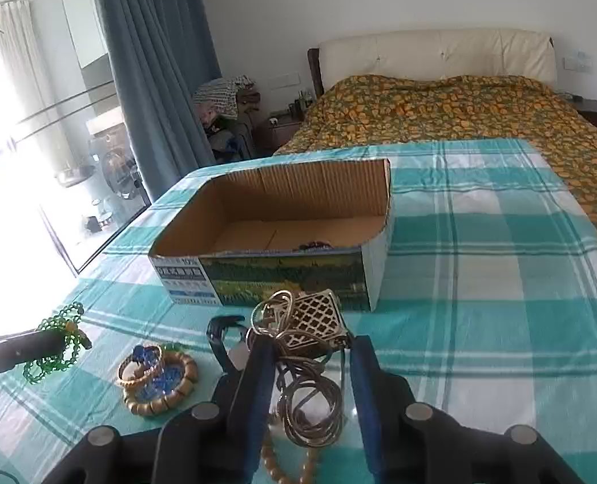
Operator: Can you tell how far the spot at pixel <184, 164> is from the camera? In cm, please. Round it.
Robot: 199 centimetres
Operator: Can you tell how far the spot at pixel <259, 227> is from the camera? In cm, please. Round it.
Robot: 56 centimetres
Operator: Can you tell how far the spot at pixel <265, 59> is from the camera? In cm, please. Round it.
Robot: 247 centimetres
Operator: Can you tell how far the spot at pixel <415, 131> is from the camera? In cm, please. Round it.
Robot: 167 centimetres
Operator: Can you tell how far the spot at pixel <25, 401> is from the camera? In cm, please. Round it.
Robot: 34 centimetres
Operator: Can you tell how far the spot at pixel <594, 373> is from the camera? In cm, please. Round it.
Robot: 21 centimetres
